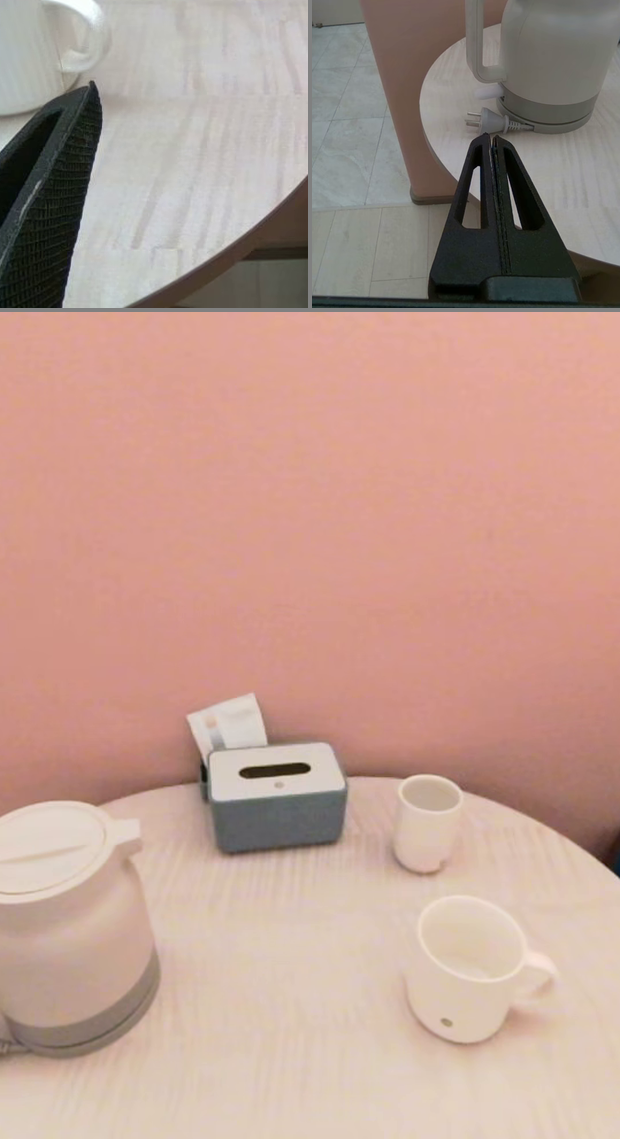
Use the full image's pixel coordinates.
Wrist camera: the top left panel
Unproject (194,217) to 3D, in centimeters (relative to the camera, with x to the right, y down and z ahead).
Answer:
(2.3, 3.5, 33.3)

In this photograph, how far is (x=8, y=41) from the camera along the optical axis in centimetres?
39.1

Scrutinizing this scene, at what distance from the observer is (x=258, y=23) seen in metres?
0.469

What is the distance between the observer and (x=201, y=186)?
34.9cm

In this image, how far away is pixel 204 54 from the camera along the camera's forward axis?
17.66 inches

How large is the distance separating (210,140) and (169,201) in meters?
0.055

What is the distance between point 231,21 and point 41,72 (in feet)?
0.515

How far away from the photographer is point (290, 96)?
1.293 ft

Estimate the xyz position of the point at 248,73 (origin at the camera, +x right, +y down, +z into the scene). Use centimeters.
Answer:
(6.8, -5.8, 42.2)

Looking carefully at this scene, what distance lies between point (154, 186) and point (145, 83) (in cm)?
10.3

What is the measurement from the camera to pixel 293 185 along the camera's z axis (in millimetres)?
334

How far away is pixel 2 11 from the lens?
0.376 m

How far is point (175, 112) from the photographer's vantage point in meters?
0.404

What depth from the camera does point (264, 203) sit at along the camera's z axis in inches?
12.93

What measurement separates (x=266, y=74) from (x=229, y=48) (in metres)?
0.047

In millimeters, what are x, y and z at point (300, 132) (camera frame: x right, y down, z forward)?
(92, -13, 366)

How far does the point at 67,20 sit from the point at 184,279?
0.193 meters
